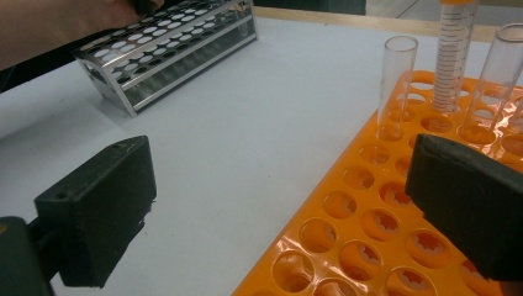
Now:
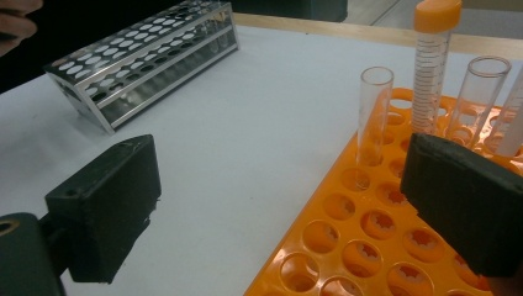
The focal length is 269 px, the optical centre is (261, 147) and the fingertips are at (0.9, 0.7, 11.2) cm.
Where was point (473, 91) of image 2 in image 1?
[497, 66]
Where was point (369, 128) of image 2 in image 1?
[390, 106]
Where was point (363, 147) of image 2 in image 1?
[383, 124]
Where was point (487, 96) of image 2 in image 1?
[513, 67]
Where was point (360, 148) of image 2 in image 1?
[380, 125]
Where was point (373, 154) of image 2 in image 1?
[392, 131]
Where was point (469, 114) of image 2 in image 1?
[491, 94]
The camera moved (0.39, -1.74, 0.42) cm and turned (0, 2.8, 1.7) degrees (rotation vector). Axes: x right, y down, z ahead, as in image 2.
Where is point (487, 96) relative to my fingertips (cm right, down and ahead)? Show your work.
Match in image 1: (513, 67)
Lens distortion: small
Without the rotation = (513, 67) rotated by (0, -2.8, -1.7) degrees = (487, 63)
Disparity in y = 63 - 96 = -33 px
Pixels from centre = 63 - 147 = -84 px
Depth = (focal length * move down - pixels from centre * move ahead) / disparity = (269 * (-1.74) - (-84) * 0.42) / (-33) = (-468.06 - (-35.28)) / (-33) = -432.78 / (-33) = 13.1 cm
Right of the camera: about 11.2 cm
Down from the camera: about -2.5 cm
Offset = (right, down, depth) - fingertips = (11.2, -2.5, 13.1) - (0.9, 0.7, 11.2) = (10.3, -3.2, 1.9) cm
Is that point where the fingertips would close? no
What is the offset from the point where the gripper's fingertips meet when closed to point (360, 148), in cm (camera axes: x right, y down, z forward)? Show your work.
Match in image 1: (380, 125)
Lens distortion: small
Without the rotation = (380, 125) rotated by (0, -2.8, -1.7) degrees = (364, 122)
Disparity in y = 122 - 148 = -26 px
Pixels from centre = 122 - 147 = -25 px
Depth = (focal length * move down - pixels from centre * move ahead) / disparity = (269 * (-1.74) - (-25) * 0.42) / (-26) = (-468.06 - (-10.5)) / (-26) = -457.56 / (-26) = 17.6 cm
Right of the camera = (x - centre x) * depth / focal length = (360 - 261) * 17.6 / 269 = 6.5 cm
Down from the camera = (y - centre y) * depth / focal length = (148 - 147) * 17.6 / 269 = 0.1 cm
Offset = (right, down, depth) - fingertips = (6.5, 0.1, 17.6) - (0.9, 0.7, 11.2) = (5.6, -0.6, 6.4) cm
Is that point where the fingertips would close? no
